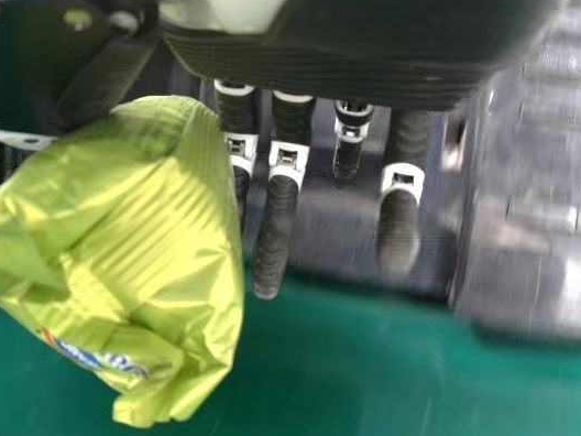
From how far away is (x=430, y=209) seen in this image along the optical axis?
0.672 feet

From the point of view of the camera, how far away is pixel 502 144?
6.83 inches

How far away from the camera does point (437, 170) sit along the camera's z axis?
0.654 ft

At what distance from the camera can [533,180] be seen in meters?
0.170

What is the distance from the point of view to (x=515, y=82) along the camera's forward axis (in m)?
0.165

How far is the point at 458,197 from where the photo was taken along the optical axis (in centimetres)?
19.6

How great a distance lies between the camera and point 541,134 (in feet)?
0.540
